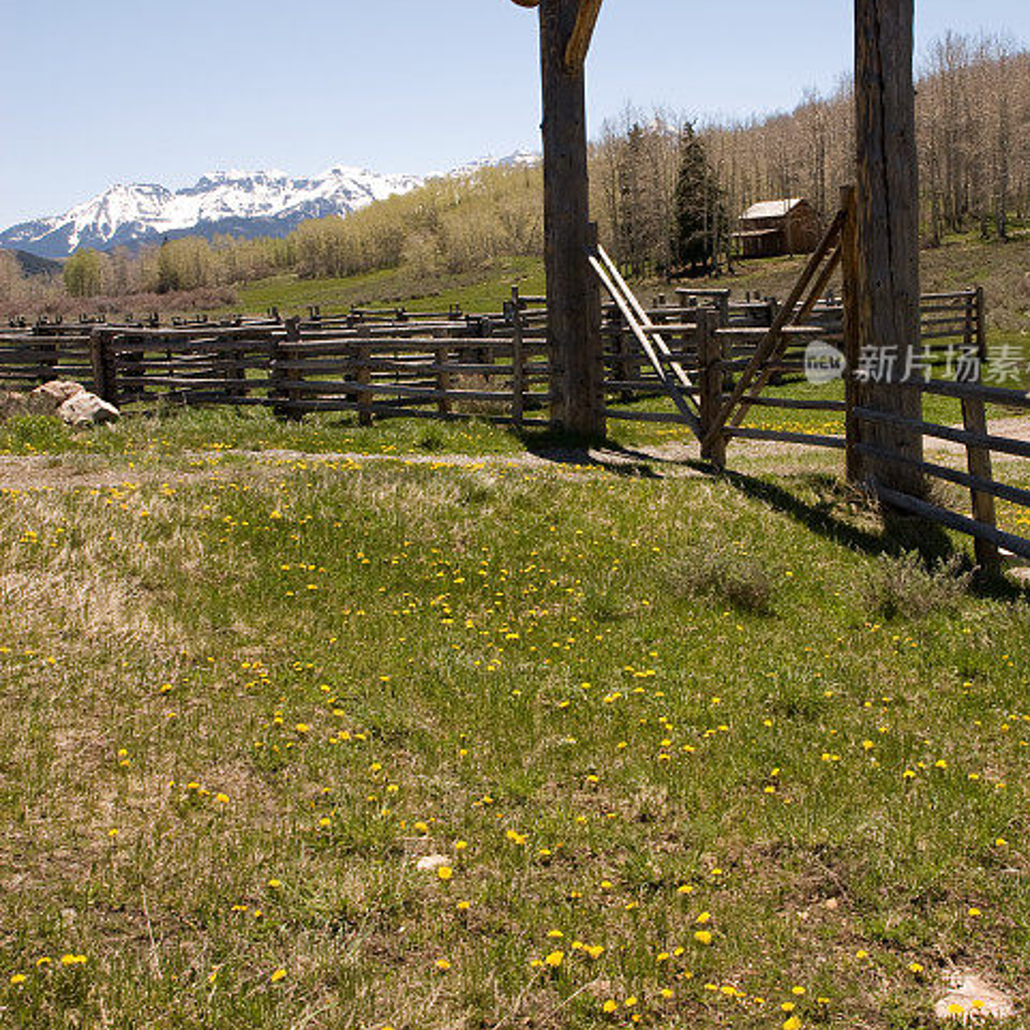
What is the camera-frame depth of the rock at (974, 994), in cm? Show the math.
Edges: (935, 1003), (1014, 1013)
True span across the line of sight ≈ 24.8 cm
Span in the image = sqrt((1014 - 935)^2 + (1013 - 1003)^2) = 80 px
Focal length ≈ 1040 px
Distance = focal length * true span / span in the image = 1040 * 24.8 / 80 = 322.4 cm
